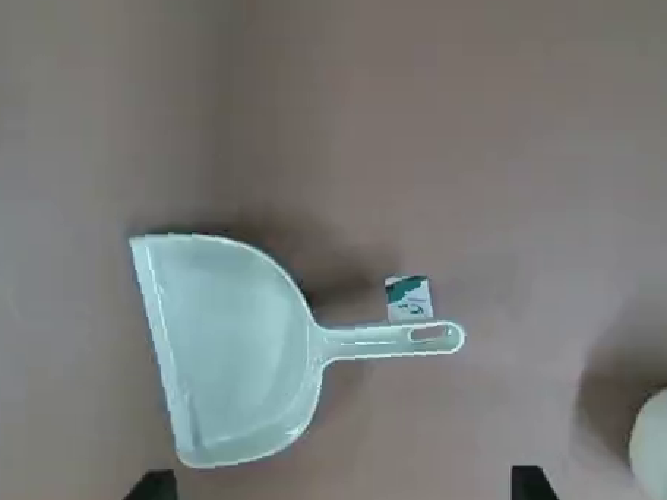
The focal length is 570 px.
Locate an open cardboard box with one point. I don't see an open cardboard box.
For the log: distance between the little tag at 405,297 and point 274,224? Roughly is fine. The distance from the little tag at 405,297 to point 274,224 is 14 cm.
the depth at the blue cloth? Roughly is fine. I can't see the blue cloth here.
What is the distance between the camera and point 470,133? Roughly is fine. From the lens, point 470,133 is about 53 cm away.
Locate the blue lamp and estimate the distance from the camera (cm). This image doesn't seem to have a blue lamp in it.
